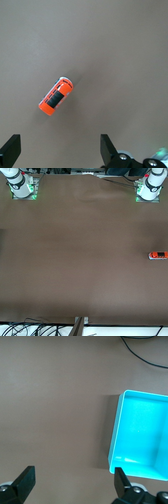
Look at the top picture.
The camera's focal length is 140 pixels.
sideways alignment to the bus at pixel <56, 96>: left 28 millimetres
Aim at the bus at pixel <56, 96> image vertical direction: up
